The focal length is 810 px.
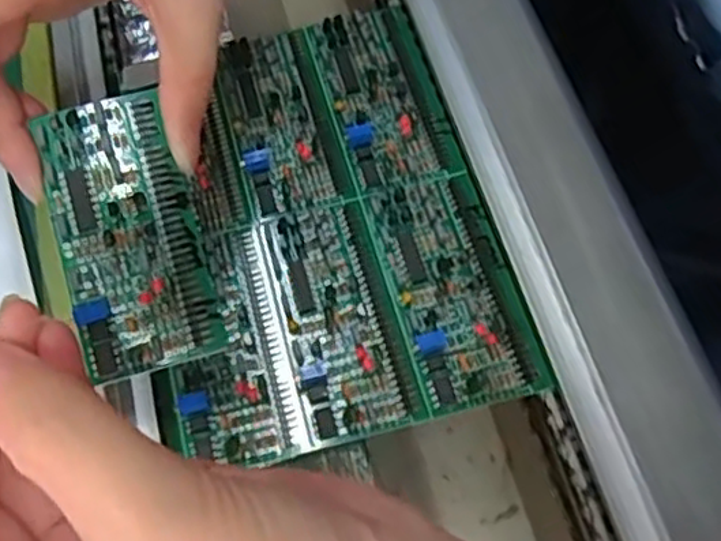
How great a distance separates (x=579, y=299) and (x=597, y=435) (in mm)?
44

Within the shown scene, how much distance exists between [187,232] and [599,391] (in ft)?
0.465

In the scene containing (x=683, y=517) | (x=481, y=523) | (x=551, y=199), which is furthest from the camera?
(x=481, y=523)

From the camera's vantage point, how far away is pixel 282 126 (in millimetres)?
316

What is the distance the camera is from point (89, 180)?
0.782 ft

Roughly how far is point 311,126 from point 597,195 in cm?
10.8

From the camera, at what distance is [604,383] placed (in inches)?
10.97

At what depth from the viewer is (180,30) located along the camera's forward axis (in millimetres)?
243

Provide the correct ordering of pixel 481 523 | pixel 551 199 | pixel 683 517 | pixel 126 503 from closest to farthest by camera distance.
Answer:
pixel 126 503
pixel 683 517
pixel 551 199
pixel 481 523

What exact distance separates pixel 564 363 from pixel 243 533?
0.544ft

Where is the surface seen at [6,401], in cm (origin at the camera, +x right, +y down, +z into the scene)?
(-6.5, 2.4, 14.6)

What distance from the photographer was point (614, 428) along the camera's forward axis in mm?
276

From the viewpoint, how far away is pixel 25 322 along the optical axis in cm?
16.2

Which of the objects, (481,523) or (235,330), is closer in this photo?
(235,330)

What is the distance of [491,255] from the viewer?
0.986 ft

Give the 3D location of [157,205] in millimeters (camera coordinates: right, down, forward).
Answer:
(-62, -20, 243)

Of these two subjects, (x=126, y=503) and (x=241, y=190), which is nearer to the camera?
(x=126, y=503)

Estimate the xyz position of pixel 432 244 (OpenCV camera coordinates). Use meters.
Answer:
(0.025, -0.010, 0.301)

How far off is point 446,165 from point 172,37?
0.394 ft

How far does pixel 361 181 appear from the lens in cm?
31.0

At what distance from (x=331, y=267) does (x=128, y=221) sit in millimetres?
83

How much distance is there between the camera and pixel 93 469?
14.3 centimetres

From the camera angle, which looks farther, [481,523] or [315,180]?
[481,523]
